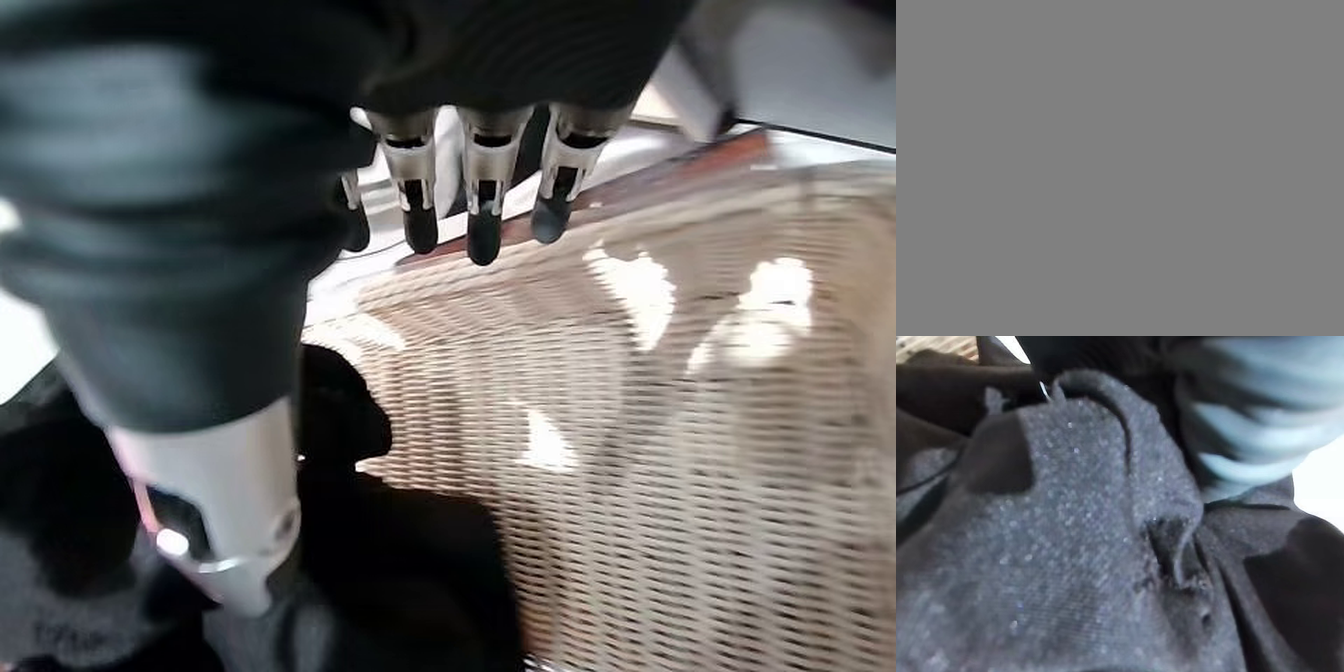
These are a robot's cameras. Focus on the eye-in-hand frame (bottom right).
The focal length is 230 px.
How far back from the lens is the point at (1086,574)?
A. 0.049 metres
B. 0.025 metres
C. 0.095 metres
A
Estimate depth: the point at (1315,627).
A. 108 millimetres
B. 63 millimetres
B
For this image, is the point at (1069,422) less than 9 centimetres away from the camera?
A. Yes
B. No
A
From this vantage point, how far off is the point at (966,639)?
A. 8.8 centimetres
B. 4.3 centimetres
B
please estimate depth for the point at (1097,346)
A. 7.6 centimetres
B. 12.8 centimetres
A
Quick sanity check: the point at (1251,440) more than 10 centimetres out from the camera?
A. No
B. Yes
A
